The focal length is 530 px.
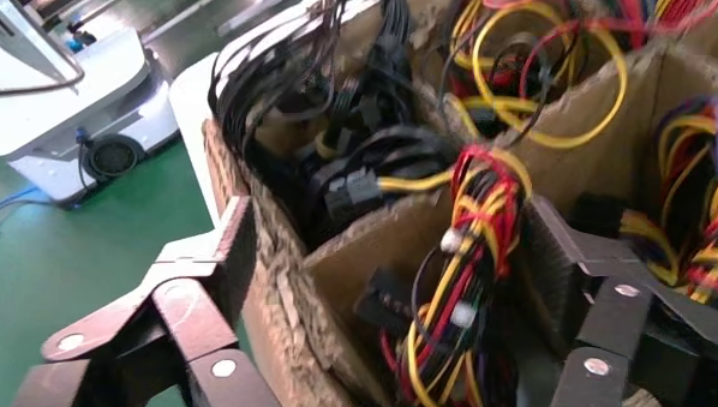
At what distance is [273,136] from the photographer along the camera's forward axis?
24.4cm

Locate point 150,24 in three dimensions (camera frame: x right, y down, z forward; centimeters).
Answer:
(-98.1, -84.2, 242.6)

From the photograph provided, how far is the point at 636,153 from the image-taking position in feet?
0.717

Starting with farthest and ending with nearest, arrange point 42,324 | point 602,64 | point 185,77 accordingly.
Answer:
point 42,324 → point 185,77 → point 602,64

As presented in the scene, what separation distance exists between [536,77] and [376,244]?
0.356ft

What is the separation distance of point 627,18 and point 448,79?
0.078 metres

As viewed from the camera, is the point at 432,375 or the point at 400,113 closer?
the point at 432,375

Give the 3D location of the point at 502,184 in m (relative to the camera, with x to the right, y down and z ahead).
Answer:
(0.040, -0.005, 0.148)

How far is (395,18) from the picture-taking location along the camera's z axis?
243 millimetres

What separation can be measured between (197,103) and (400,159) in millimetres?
654

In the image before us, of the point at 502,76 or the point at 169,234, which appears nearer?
the point at 502,76

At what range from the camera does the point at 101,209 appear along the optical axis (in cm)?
174.9

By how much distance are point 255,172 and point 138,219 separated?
61.86 inches

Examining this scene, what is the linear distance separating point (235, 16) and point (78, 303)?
1.309 metres

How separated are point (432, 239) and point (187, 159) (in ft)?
5.501

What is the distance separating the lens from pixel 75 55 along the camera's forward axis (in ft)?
5.949

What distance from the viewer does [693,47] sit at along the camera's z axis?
0.656 feet

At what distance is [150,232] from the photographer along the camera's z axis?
5.247 ft

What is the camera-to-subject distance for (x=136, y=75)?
162.4 cm

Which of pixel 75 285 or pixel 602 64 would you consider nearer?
pixel 602 64

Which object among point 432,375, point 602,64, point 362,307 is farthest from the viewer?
point 602,64

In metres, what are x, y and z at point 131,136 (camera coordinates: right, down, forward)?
(-0.758, -0.224, 1.726)

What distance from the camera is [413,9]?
0.852ft
